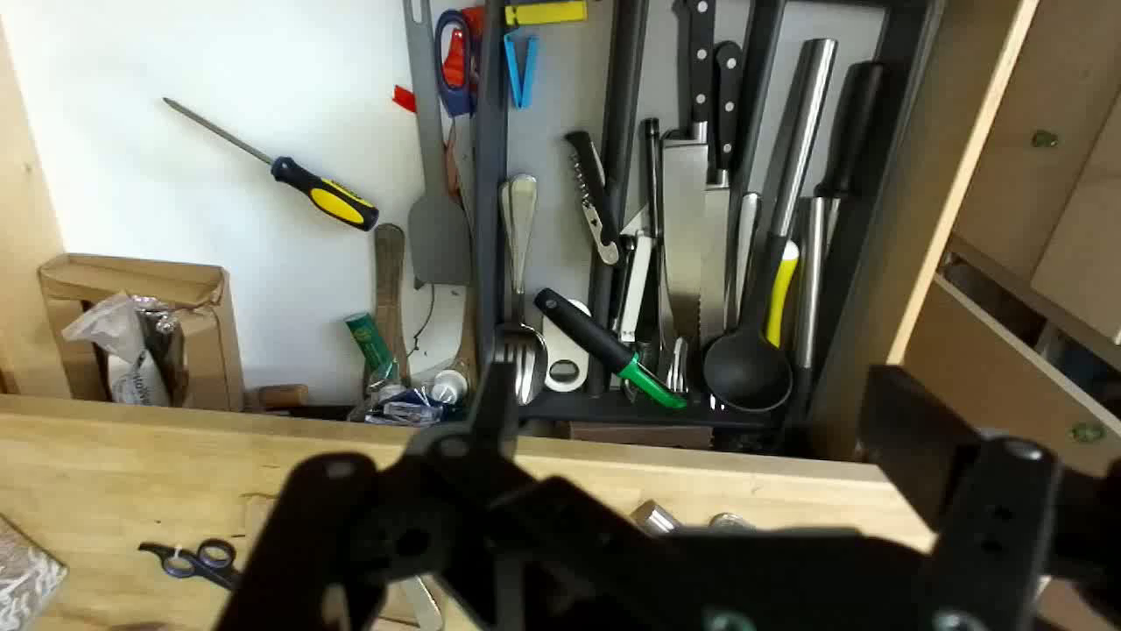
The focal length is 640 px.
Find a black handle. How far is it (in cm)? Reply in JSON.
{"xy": [574, 322], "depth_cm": 60.0}
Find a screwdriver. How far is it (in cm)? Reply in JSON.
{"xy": [333, 198], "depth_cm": 55.8}
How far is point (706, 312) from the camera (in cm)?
61.2
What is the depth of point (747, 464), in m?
0.501
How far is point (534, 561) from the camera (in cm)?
9.1
